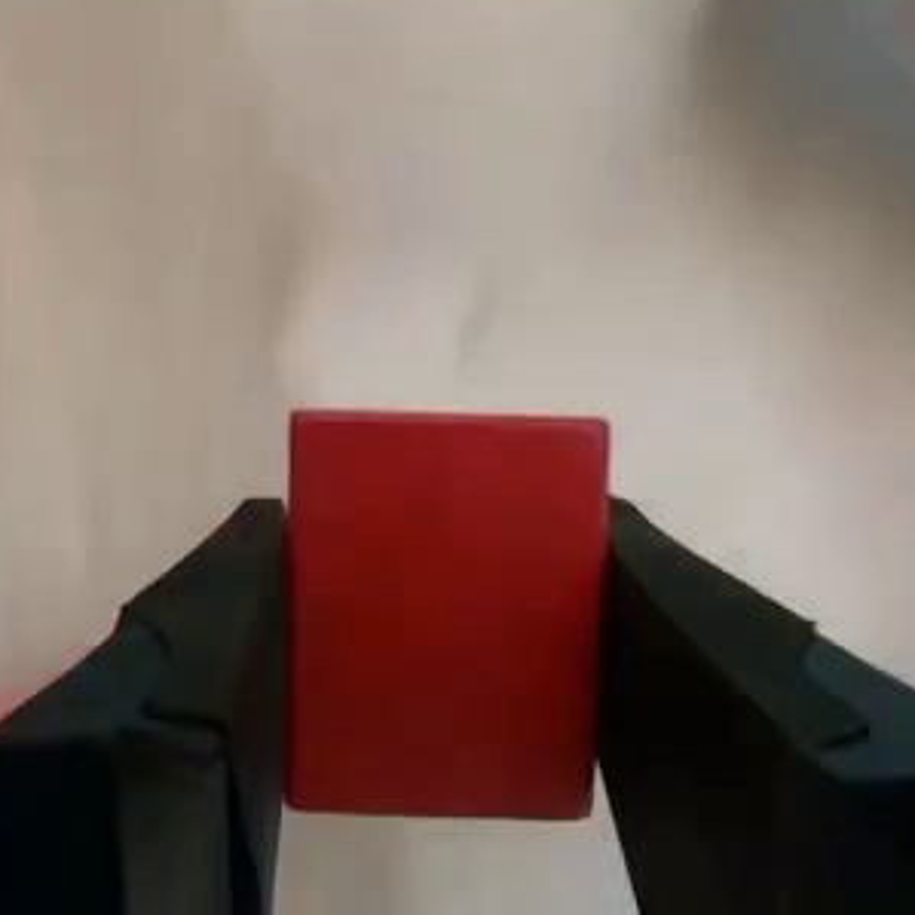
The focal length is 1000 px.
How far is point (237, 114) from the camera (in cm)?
21.7
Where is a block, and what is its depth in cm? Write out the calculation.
Position in the image: (448, 503)
Edges: (439, 816), (451, 415)
Apparent size = √((451 − 439)² + (816 − 415)²) = 401 px
Physical size ≈ 3.9 cm
Distance = focal length × physical size ÷ apparent size = 1000 × 3.9 ÷ 401 = 9.7 cm
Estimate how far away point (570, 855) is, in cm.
18.0
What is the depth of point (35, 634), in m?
0.19
